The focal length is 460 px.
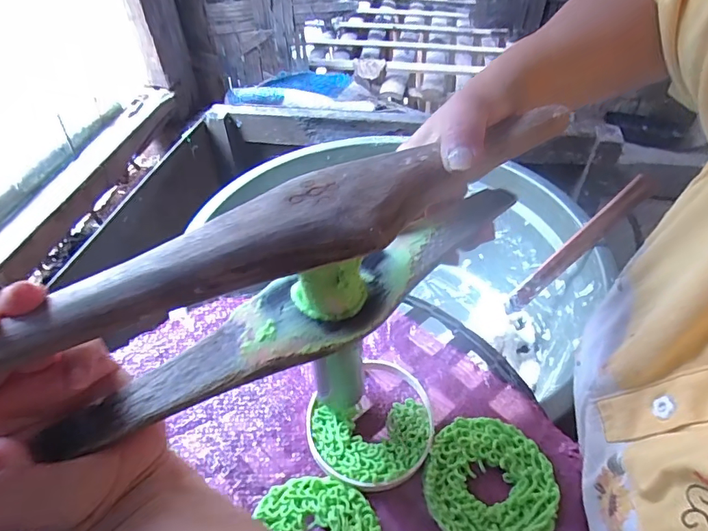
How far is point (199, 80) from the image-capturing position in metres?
0.824

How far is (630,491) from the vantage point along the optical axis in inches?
9.27

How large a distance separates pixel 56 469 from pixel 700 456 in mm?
276

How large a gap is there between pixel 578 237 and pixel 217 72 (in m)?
0.673

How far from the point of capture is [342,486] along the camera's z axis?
288 mm

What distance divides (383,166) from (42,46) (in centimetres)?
86.4

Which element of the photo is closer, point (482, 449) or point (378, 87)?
point (482, 449)

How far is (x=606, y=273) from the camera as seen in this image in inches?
16.78

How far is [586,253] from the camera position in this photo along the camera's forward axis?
17.90 inches

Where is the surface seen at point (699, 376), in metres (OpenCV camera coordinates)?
(0.177, 0.057, 0.236)

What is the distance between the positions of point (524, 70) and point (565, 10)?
8.4 cm

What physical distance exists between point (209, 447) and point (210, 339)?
0.115 meters

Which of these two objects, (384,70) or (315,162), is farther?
(384,70)

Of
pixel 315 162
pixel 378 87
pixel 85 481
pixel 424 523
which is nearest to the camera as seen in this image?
pixel 85 481

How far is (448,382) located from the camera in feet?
1.119

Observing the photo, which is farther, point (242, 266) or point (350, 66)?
point (350, 66)

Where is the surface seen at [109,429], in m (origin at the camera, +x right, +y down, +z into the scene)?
(-0.107, 0.072, 0.202)

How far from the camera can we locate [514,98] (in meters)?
0.278

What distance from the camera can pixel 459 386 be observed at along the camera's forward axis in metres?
0.338

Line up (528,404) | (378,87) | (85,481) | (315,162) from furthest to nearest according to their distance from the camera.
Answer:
(378,87) → (315,162) → (528,404) → (85,481)

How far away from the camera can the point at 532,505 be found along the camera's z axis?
0.274 metres

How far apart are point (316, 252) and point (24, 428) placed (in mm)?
150

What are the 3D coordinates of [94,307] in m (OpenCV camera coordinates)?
(-0.100, 0.016, 0.178)
